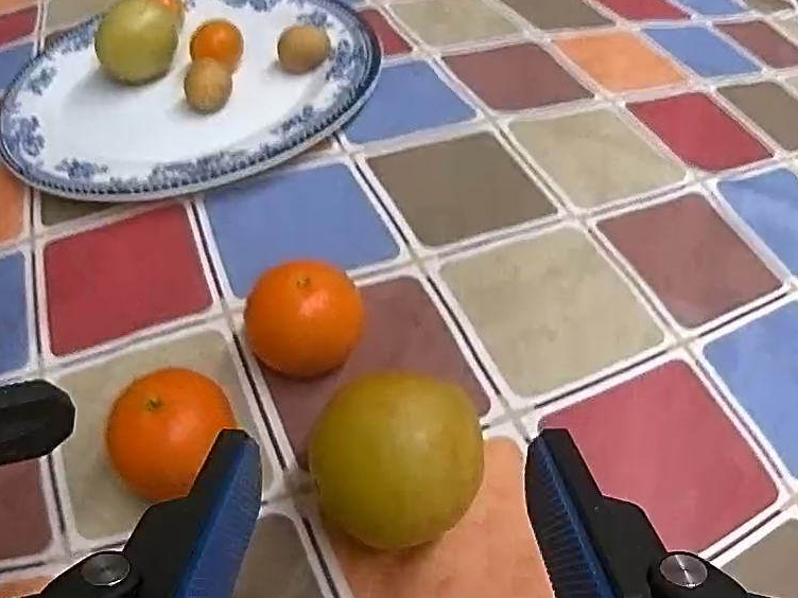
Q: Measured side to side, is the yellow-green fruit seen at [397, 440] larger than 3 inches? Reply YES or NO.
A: NO
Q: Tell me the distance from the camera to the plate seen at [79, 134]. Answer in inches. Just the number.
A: 12.3
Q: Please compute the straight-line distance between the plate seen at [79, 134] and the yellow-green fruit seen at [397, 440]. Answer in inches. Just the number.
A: 9.9
